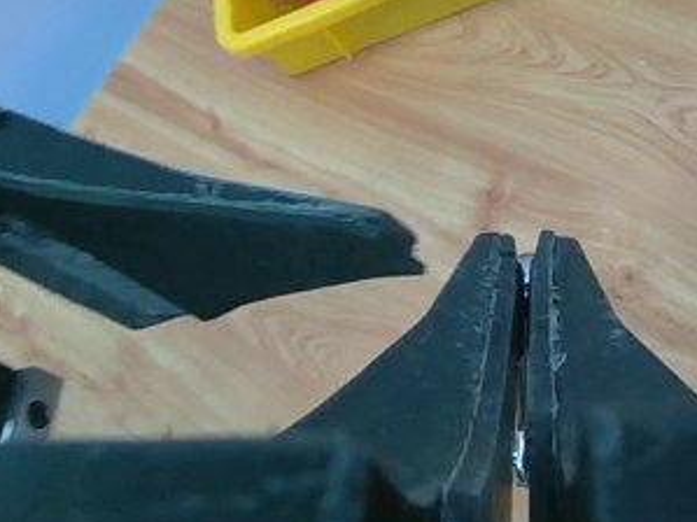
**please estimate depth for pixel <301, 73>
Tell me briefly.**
0.649 metres.

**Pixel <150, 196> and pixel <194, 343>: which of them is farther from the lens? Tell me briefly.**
Looks like pixel <194, 343>.

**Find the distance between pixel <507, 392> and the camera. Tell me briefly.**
Somewhere near 0.091 metres.

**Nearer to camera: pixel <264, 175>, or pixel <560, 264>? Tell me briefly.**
Should be pixel <560, 264>.

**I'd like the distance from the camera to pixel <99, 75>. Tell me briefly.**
The camera is 0.794 metres from pixel <99, 75>.

